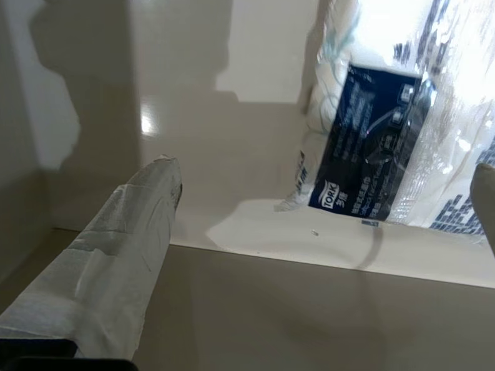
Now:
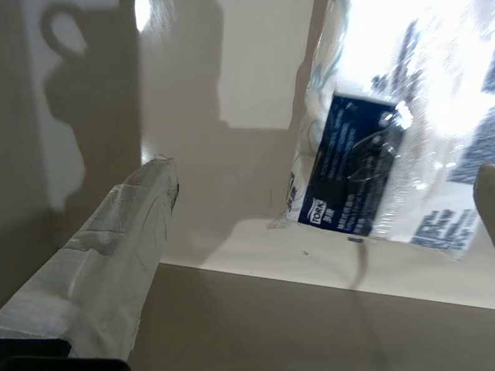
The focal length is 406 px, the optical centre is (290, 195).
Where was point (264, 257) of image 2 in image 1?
[272, 238]
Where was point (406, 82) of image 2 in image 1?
[433, 51]
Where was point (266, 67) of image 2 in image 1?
[273, 32]
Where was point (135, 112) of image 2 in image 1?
[130, 83]
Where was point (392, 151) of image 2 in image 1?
[414, 130]
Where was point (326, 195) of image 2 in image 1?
[340, 178]
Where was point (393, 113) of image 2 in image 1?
[417, 86]
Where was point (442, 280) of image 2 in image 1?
[460, 263]
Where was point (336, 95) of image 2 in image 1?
[352, 66]
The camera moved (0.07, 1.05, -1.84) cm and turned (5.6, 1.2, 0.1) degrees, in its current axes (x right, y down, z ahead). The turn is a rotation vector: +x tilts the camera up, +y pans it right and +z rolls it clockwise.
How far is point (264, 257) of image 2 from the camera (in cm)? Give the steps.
Same point in image 1: (272, 238)
Lens distortion: small
With the camera's turn undone = (272, 238) rotated by (-5.6, -1.2, -0.1) degrees = (263, 279)
Parallax in y = 279 - 257 = 22 px
Pixels from centre = 279 - 195 = 84 px
Depth = (focal length × move down - pixels from centre × move ahead) / parallax = (406 × 1.05 - 84 × (-1.84)) / 22 = (426.3 - (-154.56)) / 22 = 580.86 / 22 = 26.4 cm
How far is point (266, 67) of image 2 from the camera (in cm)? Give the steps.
Same point in image 1: (273, 32)
Lens distortion: small
With the camera's turn undone = (273, 32) rotated by (-5.6, -1.2, -0.1) degrees = (265, 76)
Parallax in y = 76 - 67 = 9 px, too small to triangulate
Depth by eye ≈ 22.6 cm
